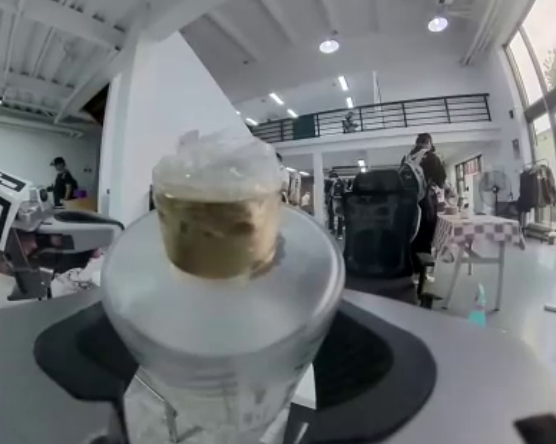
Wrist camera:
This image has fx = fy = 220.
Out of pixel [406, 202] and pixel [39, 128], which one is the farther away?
Pixel [39, 128]
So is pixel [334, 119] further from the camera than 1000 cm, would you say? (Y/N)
N
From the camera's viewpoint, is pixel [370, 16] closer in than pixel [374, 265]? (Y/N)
N
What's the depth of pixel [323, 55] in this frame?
Approximately 565 cm
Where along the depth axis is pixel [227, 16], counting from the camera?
Approximately 419 cm
